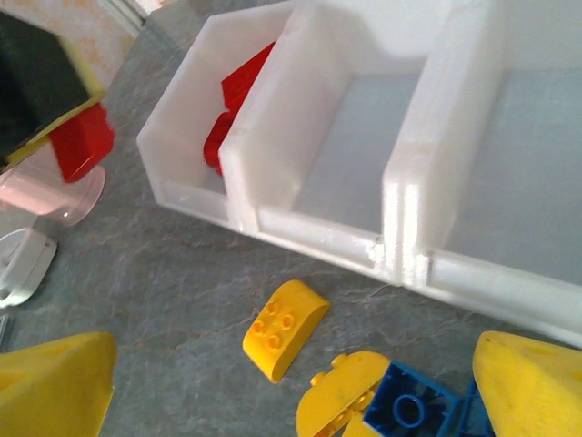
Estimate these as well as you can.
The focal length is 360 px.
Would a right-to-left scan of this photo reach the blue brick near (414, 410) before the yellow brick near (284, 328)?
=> Yes.
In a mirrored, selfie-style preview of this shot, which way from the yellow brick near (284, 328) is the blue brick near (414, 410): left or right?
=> Left.
